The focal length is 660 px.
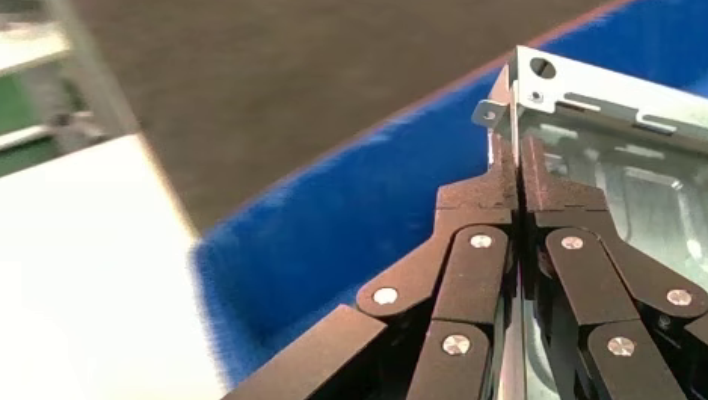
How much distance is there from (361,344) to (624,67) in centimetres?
36.5

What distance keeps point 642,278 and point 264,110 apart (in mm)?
552

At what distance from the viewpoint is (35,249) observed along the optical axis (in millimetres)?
898

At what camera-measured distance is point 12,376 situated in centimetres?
74.8

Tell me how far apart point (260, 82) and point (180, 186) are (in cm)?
15.3

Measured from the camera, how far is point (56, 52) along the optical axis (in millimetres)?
1428

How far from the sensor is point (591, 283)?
0.325 feet

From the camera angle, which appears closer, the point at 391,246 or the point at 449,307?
the point at 449,307

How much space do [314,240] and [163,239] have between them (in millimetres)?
548

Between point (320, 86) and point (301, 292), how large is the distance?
0.31 metres

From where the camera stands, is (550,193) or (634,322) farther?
(550,193)

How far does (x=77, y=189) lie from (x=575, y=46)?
79.0 cm

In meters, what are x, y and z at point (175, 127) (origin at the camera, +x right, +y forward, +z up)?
(-0.158, 0.632, 0.067)

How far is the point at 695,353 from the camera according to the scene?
0.09m

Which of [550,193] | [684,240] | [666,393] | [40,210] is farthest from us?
[40,210]

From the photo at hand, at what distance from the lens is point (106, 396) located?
0.71 m

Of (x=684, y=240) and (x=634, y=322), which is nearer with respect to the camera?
(x=634, y=322)

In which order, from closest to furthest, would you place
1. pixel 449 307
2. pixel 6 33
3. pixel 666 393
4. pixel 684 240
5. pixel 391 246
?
pixel 666 393
pixel 449 307
pixel 684 240
pixel 391 246
pixel 6 33

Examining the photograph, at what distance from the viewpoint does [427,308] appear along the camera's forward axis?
0.10 m

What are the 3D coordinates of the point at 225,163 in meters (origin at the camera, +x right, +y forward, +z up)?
(-0.104, 0.577, 0.031)

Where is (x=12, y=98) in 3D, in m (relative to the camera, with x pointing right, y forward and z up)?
(-1.350, 2.899, 0.417)

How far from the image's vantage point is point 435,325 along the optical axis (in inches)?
3.68

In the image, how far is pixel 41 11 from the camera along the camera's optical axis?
1563 mm
